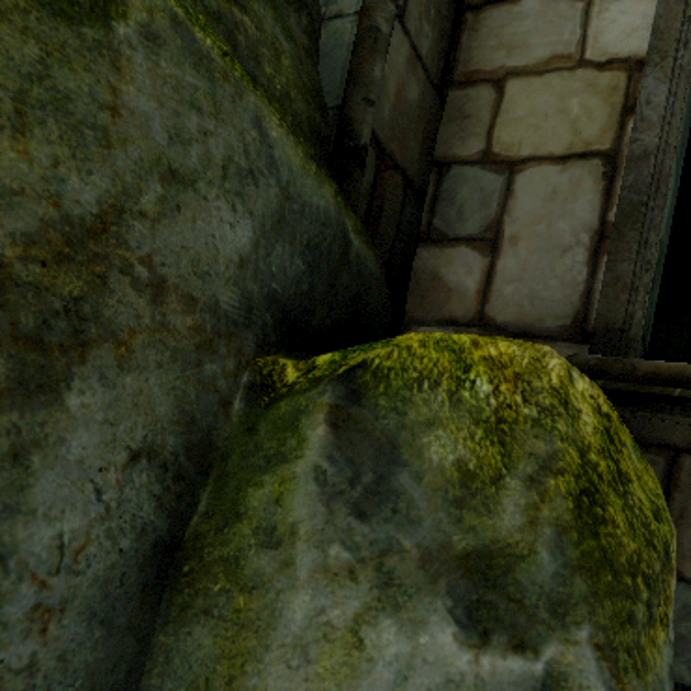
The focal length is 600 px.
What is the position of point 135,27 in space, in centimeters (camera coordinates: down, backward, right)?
(-55, -112, -38)

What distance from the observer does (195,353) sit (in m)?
1.11

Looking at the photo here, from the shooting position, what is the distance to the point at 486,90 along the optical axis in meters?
2.25

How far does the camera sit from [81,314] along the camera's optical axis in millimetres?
913

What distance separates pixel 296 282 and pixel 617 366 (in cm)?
91

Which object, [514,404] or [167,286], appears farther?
[514,404]

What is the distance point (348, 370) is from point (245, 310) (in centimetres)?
26

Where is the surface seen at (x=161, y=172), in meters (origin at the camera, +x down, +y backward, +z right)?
(-0.30, -1.11, -0.33)

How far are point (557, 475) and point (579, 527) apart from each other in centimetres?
10

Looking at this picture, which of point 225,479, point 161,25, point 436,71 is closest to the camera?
point 225,479

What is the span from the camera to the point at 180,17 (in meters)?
1.23

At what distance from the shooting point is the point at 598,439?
1.24 meters

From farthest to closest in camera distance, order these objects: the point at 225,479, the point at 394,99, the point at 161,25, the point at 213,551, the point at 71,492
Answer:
the point at 394,99, the point at 161,25, the point at 225,479, the point at 213,551, the point at 71,492

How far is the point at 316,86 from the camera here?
1.93 metres

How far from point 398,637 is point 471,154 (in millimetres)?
1762

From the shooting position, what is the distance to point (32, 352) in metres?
0.84

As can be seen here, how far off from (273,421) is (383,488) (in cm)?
27

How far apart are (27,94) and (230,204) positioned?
0.42 metres

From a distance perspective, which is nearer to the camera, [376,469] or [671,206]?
[376,469]

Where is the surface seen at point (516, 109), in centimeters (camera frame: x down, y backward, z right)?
(-77, -218, 57)

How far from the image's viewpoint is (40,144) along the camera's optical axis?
93 centimetres

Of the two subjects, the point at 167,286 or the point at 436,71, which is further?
the point at 436,71

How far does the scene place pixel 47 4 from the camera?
3.31 feet
